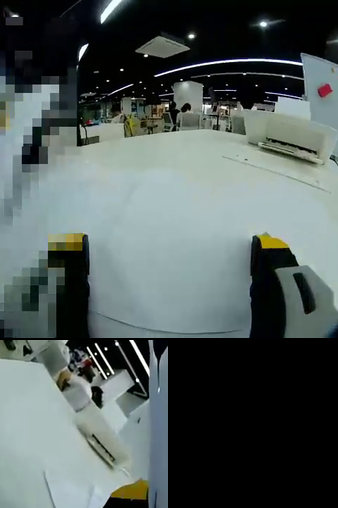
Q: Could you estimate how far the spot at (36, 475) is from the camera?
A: I'd say 27.2 cm.
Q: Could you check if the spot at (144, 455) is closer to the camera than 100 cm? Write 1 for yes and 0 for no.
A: 0
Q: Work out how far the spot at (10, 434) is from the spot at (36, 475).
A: ~8.2 cm
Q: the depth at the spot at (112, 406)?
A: Maybe 119.4 cm.
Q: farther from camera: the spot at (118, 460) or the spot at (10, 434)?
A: That's the spot at (118, 460).
